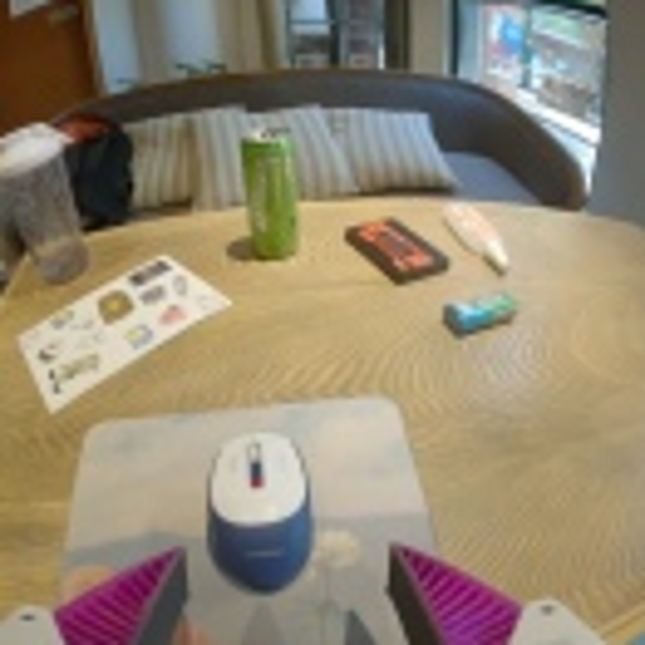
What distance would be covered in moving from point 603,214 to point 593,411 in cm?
130.1

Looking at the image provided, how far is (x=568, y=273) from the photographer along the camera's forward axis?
516 millimetres

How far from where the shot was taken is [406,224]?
0.585 meters

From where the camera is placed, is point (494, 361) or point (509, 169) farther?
point (509, 169)

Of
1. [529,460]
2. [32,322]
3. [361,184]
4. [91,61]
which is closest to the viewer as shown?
[529,460]

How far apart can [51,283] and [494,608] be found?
0.576 meters

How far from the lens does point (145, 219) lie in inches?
44.07

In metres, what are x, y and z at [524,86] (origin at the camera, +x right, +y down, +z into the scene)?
(1.009, -1.195, 1.688)

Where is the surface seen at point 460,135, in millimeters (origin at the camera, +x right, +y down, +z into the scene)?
(512, -696, 1414)

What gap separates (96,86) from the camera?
7.314 feet

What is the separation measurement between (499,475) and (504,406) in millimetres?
70

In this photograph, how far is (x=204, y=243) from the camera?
0.544 meters

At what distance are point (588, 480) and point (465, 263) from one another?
0.301 m

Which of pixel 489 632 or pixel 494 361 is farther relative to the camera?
pixel 494 361

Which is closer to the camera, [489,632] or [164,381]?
[489,632]

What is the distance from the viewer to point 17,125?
7.216ft

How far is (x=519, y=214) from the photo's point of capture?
644 millimetres

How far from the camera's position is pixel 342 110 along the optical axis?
1348 mm

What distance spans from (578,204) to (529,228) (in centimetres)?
68.8

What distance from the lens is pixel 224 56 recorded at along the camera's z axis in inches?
92.01

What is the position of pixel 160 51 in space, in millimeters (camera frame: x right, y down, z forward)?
(-950, -1787, 2196)

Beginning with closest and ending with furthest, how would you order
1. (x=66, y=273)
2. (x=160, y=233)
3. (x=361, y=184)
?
(x=66, y=273) → (x=160, y=233) → (x=361, y=184)

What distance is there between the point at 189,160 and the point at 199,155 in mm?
51
